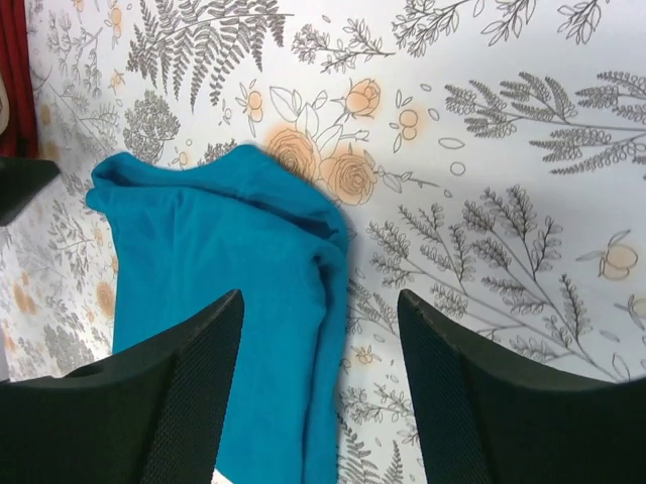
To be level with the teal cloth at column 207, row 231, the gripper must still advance 8.4cm.
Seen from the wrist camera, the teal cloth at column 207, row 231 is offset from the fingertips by 7.1cm to the left.
